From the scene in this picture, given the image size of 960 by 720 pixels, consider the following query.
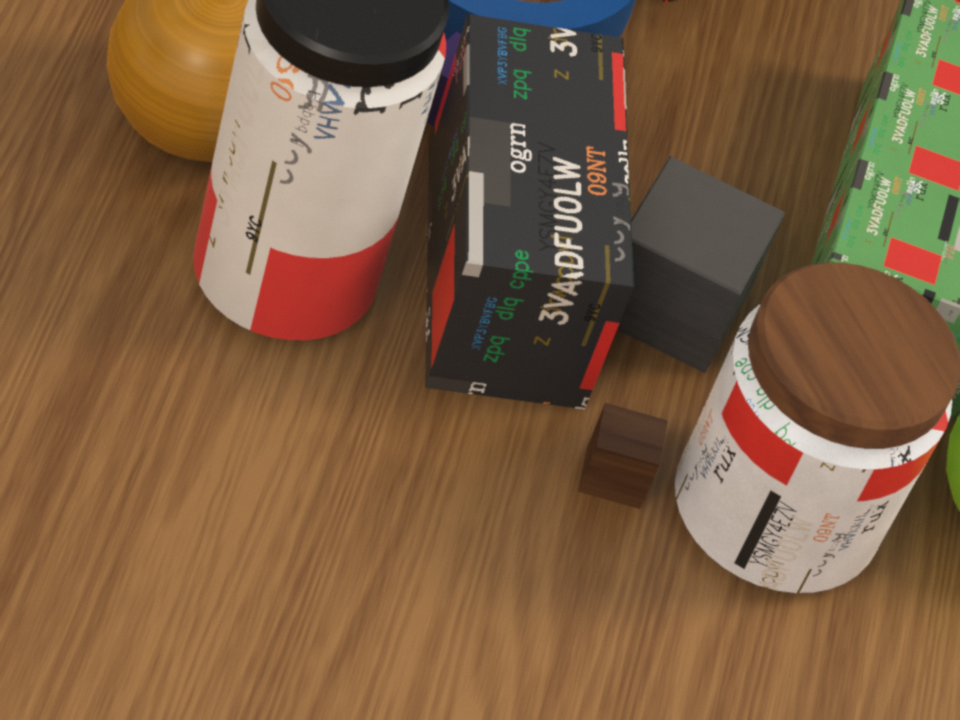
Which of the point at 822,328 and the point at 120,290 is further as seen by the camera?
the point at 120,290

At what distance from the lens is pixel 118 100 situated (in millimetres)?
1073

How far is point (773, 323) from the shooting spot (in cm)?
97.1

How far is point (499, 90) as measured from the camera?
105.2cm

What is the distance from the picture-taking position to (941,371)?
97.4 centimetres

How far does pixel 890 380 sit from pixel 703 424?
77 millimetres

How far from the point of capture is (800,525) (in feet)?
3.256

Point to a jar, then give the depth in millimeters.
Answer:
(817,427), 959 millimeters

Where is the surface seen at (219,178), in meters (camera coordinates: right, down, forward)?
(-0.091, -0.064, 1.011)

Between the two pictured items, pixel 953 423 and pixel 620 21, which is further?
pixel 620 21

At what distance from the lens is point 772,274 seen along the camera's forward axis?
44.31 inches

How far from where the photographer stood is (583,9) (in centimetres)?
116.0

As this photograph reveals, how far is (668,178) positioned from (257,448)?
18.8cm

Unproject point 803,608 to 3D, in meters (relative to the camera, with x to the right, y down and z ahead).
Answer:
(0.115, 0.089, 1.028)

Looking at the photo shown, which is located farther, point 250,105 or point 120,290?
point 120,290

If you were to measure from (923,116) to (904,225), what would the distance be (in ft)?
0.198

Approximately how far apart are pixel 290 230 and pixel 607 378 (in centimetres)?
14.5

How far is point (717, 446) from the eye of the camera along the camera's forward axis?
999 millimetres

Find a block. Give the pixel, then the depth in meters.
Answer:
(694, 261), 1.054 meters
